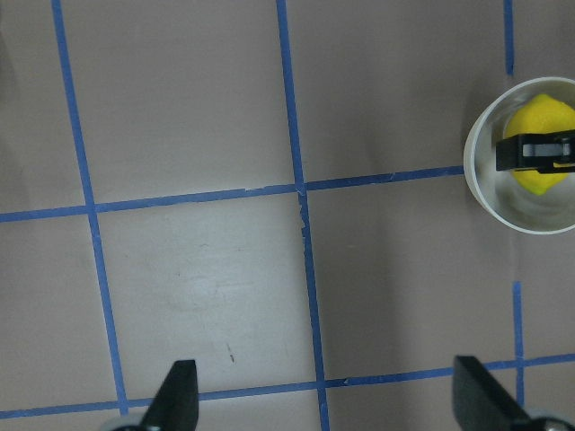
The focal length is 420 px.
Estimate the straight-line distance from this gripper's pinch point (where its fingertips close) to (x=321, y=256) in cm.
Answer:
32.1

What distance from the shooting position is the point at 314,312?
48.9cm

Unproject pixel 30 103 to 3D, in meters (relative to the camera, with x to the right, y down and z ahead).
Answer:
(-0.287, -0.122, 0.456)

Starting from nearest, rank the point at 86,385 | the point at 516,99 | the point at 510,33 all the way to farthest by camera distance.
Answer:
the point at 516,99 → the point at 510,33 → the point at 86,385

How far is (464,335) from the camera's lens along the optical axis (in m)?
0.494

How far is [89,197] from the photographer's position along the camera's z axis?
0.470 m

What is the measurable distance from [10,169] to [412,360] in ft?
1.688

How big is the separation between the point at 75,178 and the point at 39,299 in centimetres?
15.1

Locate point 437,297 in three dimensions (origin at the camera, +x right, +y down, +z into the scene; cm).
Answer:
(17.1, 9.7, 48.8)

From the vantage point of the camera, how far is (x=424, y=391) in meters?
0.503

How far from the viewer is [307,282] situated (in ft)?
1.590

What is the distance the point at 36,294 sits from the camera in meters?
0.484

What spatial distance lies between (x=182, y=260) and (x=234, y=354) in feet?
0.420

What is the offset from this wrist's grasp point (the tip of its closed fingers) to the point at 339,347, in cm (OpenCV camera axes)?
(4.5, 10.0, 33.5)

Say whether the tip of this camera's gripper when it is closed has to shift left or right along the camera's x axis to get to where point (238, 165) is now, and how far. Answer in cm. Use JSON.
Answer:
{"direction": "left", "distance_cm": 7.1}

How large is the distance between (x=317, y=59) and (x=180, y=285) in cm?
29.9

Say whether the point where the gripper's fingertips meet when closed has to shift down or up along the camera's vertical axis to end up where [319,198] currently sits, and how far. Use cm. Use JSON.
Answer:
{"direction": "up", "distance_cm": 7.7}

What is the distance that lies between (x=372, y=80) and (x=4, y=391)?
22.33 inches

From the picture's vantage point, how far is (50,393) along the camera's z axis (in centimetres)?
50.0

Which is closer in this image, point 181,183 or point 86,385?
point 181,183

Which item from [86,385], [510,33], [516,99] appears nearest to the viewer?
[516,99]

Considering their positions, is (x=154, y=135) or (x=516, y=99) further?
(x=154, y=135)

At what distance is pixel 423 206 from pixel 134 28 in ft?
1.228

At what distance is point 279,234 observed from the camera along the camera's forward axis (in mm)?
477

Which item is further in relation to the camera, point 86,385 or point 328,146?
point 86,385

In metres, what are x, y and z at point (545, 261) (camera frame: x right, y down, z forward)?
(0.297, 0.055, 0.484)

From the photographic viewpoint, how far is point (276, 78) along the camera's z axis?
455mm
